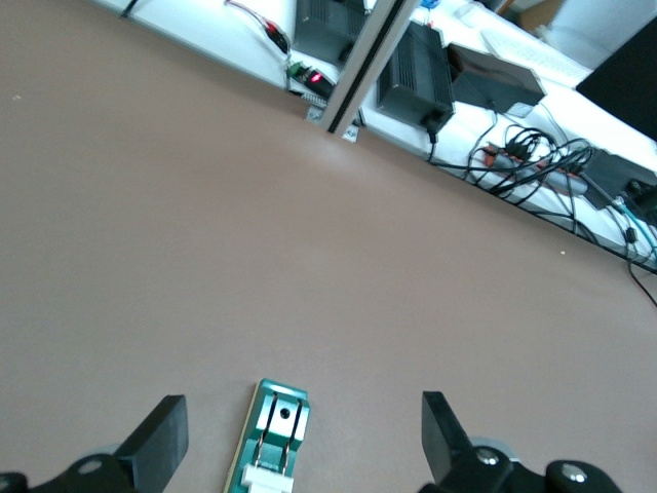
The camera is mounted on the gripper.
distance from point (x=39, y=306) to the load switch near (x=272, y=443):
22.2 cm
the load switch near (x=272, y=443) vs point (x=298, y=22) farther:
point (x=298, y=22)
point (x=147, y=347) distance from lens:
34.3 cm
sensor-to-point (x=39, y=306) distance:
32.6 cm
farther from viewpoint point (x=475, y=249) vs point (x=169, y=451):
point (x=475, y=249)
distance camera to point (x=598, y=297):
62.5 cm
